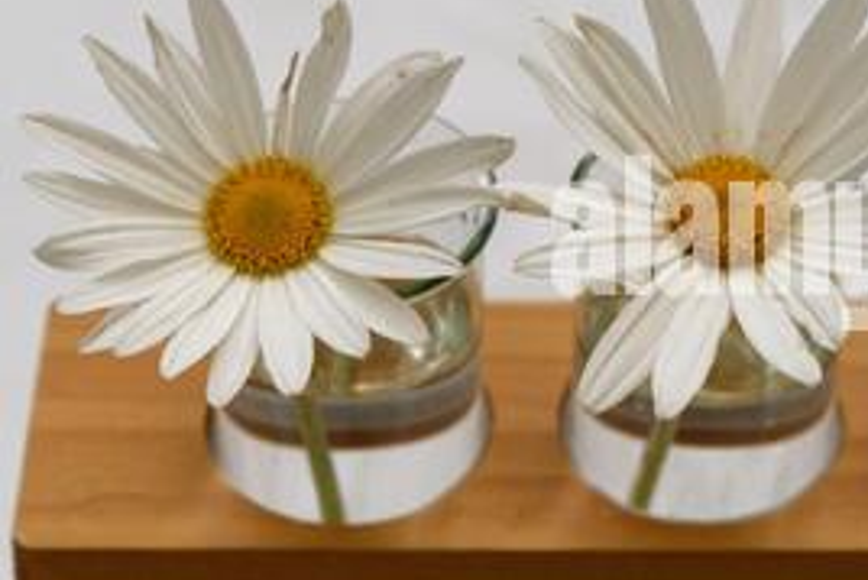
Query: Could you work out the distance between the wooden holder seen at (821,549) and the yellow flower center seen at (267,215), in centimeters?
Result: Around 9.5 centimeters, point to point.
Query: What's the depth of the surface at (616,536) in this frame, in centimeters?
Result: I'd say 63.0 centimeters.
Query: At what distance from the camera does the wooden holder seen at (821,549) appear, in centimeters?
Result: It's roughly 63.1 centimeters from the lens.
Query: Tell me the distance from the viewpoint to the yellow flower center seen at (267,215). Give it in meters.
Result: Maybe 0.581 meters.
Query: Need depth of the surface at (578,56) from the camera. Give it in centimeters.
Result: Around 57.5 centimeters.
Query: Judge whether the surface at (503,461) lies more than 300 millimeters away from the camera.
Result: Yes
